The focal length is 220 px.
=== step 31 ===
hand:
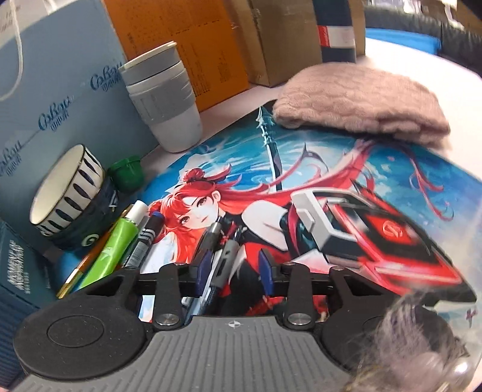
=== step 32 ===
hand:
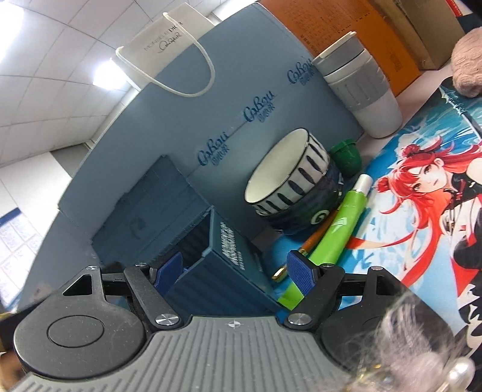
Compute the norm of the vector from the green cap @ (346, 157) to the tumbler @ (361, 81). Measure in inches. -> 4.0
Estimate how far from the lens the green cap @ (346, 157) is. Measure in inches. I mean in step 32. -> 9.8
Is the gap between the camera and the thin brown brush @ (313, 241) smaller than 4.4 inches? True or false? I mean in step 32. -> false
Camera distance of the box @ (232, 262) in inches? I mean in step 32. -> 7.2
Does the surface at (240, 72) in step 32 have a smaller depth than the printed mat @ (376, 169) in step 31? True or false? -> false
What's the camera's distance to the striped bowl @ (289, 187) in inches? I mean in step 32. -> 8.2
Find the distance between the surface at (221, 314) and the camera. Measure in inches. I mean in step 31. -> 5.8
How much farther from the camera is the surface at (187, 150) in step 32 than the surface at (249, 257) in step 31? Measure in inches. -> 4.9
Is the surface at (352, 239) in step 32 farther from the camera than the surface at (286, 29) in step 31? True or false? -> false
